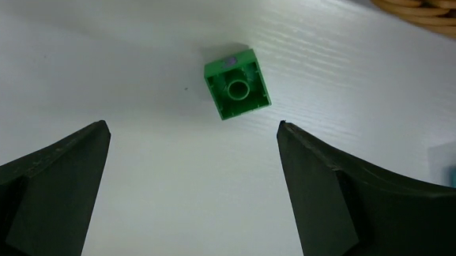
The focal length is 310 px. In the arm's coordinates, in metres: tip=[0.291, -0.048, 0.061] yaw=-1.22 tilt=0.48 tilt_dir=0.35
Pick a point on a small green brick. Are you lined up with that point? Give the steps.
Small green brick: at (233, 77)
Where the gripper would land: (195, 86)
Gap right in the image ≈ 0.022 m
Gap up in the image ≈ 0.012 m
Image right, in the arm's axes = (cos(yaw), sin(yaw)) = (cos(-1.22), sin(-1.22)) = (0.344, -0.939)
Image up, in the arm's axes = (-sin(yaw), cos(yaw)) = (0.939, 0.344)
Move = gap right × image right + gap up × image up = 0.022 × (0.344, -0.939) + 0.012 × (0.939, 0.344) = (0.019, -0.017) m
Target = tip + move = (0.291, -0.048) + (0.019, -0.017) = (0.310, -0.065) m
Distance to move = √(0.019² + (-0.017)²) = 0.025 m
Lined up (within 0.02 m)? 0.025 ≥ 0.02, so no
